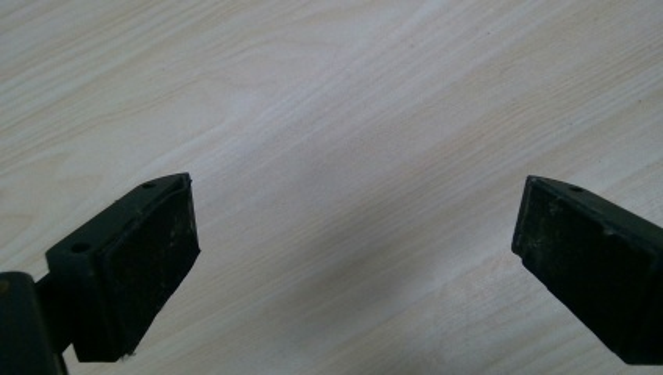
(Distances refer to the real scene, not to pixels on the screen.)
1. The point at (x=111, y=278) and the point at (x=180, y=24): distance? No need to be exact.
Straight line: 18 cm.
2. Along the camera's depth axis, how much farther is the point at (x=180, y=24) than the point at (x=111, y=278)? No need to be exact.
Just about 13 cm.
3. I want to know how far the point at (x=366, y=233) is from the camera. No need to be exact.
16 cm, roughly.
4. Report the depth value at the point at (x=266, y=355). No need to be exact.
16 cm.
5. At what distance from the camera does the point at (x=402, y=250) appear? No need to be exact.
I'd estimate 16 cm.
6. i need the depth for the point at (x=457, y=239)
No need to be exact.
Around 16 cm.
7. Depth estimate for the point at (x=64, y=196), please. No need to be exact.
Approximately 18 cm.
